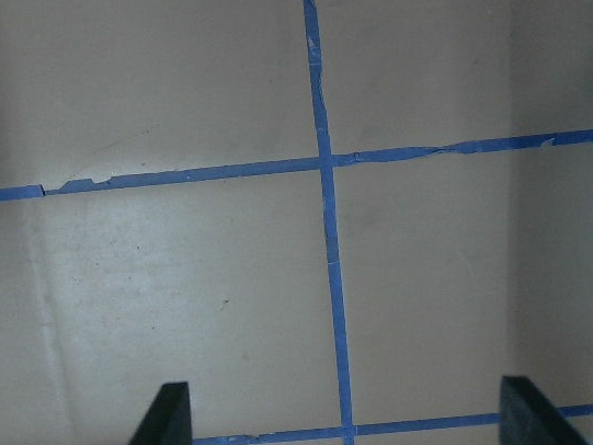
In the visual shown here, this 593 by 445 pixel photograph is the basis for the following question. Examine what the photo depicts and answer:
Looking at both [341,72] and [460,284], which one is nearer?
[341,72]

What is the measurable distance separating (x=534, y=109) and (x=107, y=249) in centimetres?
36.5

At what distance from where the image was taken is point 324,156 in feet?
1.332

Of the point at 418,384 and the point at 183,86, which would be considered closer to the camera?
the point at 183,86

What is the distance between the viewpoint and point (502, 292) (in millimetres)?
427

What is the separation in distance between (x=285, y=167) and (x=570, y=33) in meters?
0.245

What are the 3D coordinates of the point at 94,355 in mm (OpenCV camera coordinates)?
(-175, 116, 448)

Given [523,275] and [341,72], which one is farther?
[523,275]

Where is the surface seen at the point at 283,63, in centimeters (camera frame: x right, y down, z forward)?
(-1.0, -12.4, 39.1)

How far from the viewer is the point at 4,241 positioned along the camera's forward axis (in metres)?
0.427

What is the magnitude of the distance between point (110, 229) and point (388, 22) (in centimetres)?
27.9

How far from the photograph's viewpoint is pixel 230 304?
435 mm

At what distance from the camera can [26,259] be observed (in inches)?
16.93

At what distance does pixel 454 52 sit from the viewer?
0.386 m

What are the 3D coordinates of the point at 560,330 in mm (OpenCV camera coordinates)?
(227, 93, 433)

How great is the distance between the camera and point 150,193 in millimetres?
416

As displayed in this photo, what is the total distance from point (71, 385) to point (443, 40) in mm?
427

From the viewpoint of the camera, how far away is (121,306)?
438 mm

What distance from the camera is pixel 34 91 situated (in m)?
0.400

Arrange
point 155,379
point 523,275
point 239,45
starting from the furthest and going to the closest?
point 155,379 → point 523,275 → point 239,45

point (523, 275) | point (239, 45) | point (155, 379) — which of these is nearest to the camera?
point (239, 45)

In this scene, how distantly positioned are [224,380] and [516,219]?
0.934ft

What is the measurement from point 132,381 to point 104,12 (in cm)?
30.8
